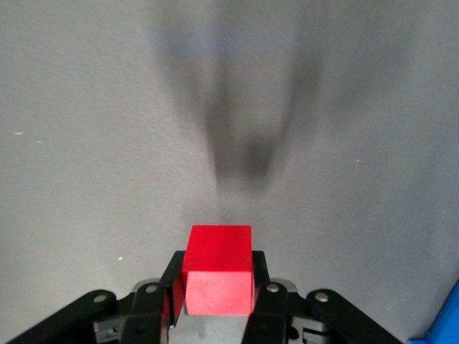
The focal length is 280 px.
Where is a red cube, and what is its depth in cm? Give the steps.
Pixel: (217, 268)
Edges: (217, 226), (217, 314)
Apparent size = 314 - 226 = 88 px
True size ≈ 4.5 cm
Distance = focal length * true size / apparent size = 280 * 4.5 / 88 = 14.3 cm
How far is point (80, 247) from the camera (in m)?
0.23
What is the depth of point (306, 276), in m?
0.25
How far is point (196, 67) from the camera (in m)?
0.16
